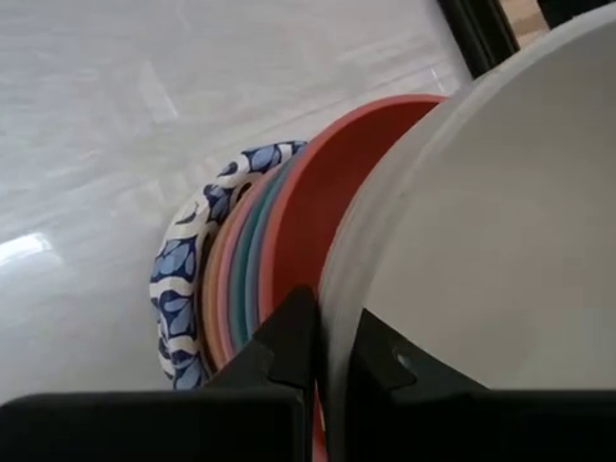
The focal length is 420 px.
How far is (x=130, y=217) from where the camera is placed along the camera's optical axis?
0.751ft

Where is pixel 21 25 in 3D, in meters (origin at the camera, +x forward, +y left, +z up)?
(0.218, 0.159, 0.114)

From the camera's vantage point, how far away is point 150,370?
8.63 inches

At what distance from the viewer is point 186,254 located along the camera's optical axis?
0.621ft

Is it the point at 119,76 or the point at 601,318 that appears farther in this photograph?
the point at 119,76

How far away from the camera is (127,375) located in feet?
0.70

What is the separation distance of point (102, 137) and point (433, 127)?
8.10 inches

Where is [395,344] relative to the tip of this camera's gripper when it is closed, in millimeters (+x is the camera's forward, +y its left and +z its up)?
(-36, -13, 0)

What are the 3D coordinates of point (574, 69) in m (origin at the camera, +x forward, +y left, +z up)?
(0.106, -0.065, 0.039)

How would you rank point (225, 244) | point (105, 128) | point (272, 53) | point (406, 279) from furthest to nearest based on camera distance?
point (272, 53), point (105, 128), point (225, 244), point (406, 279)

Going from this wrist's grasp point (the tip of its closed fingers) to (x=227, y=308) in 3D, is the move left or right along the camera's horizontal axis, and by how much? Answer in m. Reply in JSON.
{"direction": "left", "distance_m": 0.033}

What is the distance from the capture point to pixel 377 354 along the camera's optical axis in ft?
0.23

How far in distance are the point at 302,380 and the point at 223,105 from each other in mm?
247

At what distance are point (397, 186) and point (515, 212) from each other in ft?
0.22

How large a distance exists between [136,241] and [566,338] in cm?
20.5

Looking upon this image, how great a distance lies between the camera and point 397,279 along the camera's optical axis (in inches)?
4.65

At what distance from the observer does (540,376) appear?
146mm

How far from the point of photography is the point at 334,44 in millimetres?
343

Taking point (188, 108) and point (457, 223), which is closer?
point (457, 223)

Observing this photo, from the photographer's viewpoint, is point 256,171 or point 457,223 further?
point 256,171

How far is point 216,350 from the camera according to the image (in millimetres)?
171

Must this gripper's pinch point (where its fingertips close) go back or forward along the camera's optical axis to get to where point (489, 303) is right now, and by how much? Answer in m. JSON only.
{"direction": "forward", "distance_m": 0.027}

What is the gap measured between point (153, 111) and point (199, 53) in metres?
0.06

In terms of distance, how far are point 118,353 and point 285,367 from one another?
7.15 inches

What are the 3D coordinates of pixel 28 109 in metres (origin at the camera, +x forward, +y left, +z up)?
(0.211, 0.150, 0.065)

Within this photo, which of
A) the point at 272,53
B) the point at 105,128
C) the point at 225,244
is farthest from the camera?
the point at 272,53

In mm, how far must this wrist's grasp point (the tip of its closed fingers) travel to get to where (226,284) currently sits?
62
